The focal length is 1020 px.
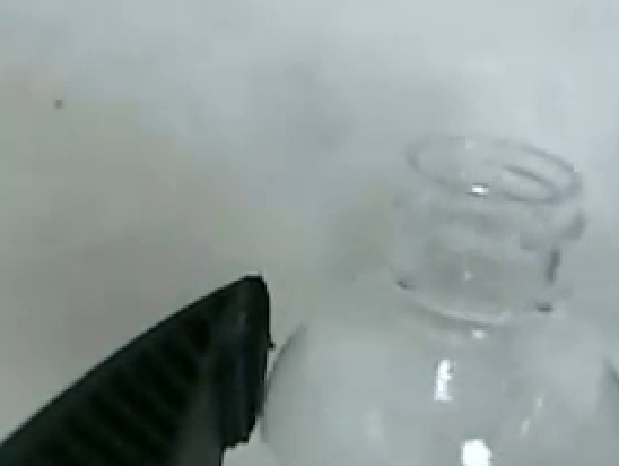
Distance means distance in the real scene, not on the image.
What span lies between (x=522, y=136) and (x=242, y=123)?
0.122ft

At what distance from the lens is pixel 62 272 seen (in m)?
0.15

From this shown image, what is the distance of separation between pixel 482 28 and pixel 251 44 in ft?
0.10

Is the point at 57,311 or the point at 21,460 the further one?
the point at 57,311

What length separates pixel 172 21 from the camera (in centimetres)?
13.2

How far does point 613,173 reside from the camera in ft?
0.43

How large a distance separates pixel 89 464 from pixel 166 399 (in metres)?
0.01

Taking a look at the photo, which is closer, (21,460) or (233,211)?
(21,460)

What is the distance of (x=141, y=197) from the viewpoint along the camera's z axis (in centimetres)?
14.3

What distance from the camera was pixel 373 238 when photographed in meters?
0.14

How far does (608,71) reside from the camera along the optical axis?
0.13 m

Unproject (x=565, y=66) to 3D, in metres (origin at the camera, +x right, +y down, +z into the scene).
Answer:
(0.032, -0.021, 0.127)

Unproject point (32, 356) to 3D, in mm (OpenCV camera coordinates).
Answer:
(-42, 19, 156)

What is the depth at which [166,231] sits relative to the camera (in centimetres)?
14.5

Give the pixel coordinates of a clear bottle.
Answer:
[457, 433]

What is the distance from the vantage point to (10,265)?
150 mm
